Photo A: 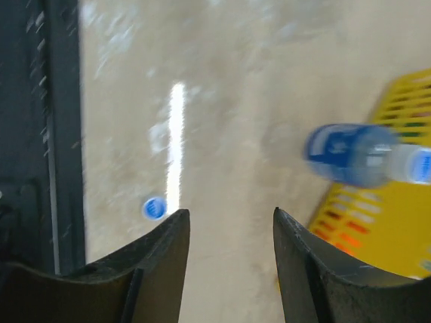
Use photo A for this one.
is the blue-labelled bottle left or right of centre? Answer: right
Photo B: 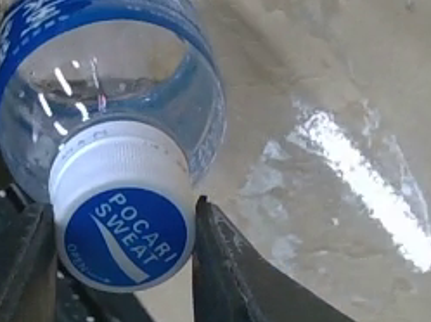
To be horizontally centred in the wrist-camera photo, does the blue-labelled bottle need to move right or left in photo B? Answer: right
